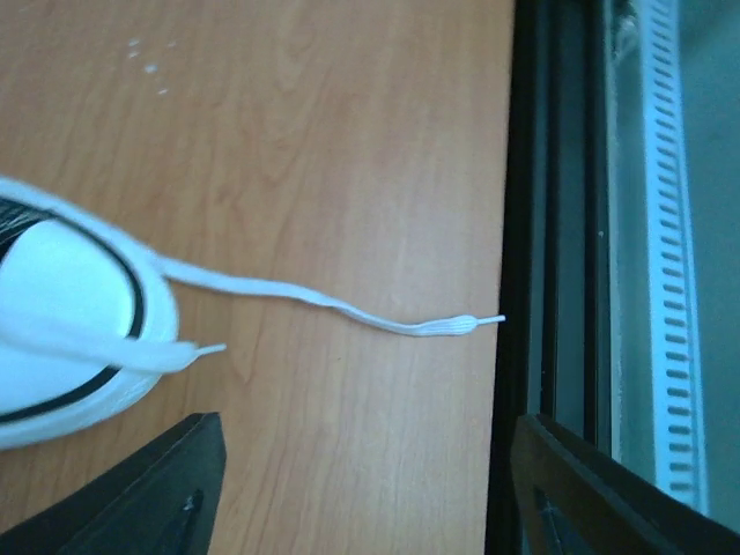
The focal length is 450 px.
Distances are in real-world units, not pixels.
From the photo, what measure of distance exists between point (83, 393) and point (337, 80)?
19.1 centimetres

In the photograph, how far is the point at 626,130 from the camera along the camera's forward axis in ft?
1.018

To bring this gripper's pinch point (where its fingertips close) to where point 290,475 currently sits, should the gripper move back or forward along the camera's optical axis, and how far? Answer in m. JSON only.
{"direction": "forward", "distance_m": 0.099}

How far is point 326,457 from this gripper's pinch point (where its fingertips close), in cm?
11.6

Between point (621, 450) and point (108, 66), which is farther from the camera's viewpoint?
point (621, 450)

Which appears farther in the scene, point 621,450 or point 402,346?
point 621,450

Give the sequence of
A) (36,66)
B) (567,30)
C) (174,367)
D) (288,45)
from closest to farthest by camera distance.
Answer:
(174,367) < (36,66) < (288,45) < (567,30)

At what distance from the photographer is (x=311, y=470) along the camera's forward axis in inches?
7.78

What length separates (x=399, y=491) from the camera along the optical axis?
207 mm

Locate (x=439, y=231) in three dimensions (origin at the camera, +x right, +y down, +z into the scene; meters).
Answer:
(0.040, -0.026, 0.244)

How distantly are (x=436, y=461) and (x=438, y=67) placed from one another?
8.67 inches

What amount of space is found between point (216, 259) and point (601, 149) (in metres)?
0.253

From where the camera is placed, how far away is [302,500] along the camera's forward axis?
0.194 m

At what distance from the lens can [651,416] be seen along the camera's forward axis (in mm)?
262

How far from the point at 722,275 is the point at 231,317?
30.3cm

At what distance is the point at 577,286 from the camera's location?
0.870 ft

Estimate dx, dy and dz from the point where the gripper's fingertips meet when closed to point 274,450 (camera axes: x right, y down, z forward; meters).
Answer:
(-0.040, 0.039, 0.100)

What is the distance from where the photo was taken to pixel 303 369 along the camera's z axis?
20.6cm

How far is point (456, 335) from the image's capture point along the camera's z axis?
0.767 ft

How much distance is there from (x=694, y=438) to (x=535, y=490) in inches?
10.27

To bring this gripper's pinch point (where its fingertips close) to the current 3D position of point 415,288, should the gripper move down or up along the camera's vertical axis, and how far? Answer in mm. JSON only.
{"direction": "up", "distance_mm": 30}

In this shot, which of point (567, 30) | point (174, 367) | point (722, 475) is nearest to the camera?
point (174, 367)

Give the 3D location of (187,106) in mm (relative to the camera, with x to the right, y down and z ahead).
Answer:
(-85, -83, 216)

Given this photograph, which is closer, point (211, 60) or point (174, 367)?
point (174, 367)

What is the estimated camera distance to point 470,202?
0.254 meters

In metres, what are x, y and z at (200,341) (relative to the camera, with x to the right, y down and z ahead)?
(-0.071, 0.027, 0.195)

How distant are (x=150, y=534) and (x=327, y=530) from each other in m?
0.149
